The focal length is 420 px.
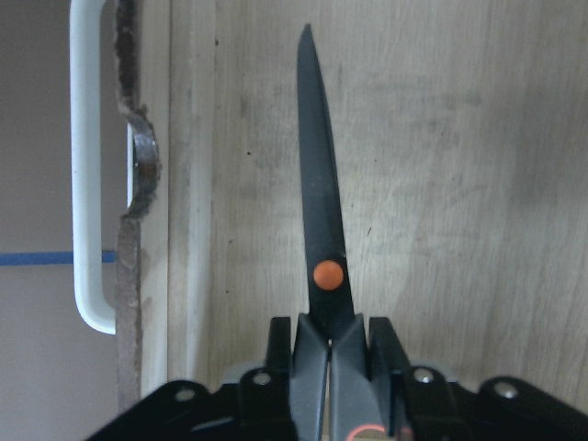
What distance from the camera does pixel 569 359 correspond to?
0.231 metres

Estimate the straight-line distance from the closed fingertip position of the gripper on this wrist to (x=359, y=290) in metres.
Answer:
0.072

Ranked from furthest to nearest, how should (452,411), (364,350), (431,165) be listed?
(431,165), (364,350), (452,411)

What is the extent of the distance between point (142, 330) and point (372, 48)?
0.551 feet

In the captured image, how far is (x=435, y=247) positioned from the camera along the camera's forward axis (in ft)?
0.726

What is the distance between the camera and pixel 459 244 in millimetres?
221

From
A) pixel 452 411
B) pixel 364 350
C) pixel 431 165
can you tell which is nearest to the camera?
pixel 452 411

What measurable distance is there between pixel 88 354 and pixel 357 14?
31.6 centimetres

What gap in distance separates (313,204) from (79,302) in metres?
0.131

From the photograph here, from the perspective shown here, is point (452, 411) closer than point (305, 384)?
Yes

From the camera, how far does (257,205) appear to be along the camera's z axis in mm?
224

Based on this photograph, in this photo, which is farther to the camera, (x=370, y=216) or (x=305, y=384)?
(x=370, y=216)

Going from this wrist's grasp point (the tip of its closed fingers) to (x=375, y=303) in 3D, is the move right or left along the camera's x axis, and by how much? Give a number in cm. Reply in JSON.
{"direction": "right", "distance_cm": 2.9}

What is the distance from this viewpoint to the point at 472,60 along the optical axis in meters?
0.209

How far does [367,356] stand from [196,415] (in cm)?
6.1

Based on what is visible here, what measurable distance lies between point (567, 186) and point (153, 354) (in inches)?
8.43

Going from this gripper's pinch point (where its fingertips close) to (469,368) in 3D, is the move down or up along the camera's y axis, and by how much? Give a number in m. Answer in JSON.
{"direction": "down", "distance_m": 0.022}

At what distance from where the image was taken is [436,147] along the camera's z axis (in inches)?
8.45

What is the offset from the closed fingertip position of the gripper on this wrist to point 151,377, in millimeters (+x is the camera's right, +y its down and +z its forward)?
(-73, 7, 16)

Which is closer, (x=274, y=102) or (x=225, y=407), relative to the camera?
(x=225, y=407)

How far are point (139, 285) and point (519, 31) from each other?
0.210 m

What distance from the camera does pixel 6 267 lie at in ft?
1.080

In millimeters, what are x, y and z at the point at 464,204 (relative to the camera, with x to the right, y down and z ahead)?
(85, -8, 218)

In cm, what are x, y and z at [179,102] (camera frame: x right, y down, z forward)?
(-5.1, -5.1, 18.4)

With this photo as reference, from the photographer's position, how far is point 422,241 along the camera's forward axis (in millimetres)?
221

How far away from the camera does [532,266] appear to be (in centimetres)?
22.3

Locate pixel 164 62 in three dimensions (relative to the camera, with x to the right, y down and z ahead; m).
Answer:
(-0.054, -0.064, 0.172)
